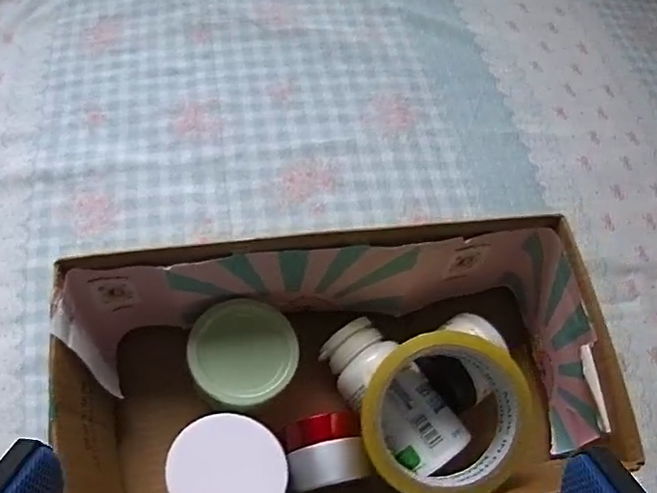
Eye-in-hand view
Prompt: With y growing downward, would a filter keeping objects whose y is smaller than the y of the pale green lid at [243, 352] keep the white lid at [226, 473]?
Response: No

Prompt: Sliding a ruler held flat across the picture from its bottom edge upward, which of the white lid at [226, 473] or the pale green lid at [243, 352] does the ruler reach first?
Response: The white lid

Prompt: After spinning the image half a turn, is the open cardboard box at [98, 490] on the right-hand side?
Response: Yes

